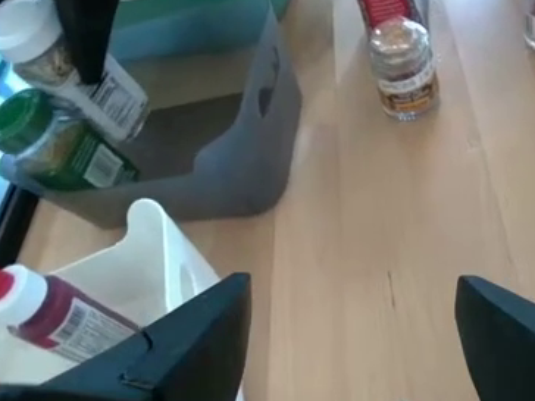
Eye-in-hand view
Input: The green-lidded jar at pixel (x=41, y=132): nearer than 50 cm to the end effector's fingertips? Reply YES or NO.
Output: YES.
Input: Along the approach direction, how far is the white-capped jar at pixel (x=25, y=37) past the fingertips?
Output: Still 18.8 cm.
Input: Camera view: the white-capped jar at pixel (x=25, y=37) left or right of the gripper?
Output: Looks like left.
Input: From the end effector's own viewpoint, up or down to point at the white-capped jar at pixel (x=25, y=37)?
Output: Up from the camera's view.
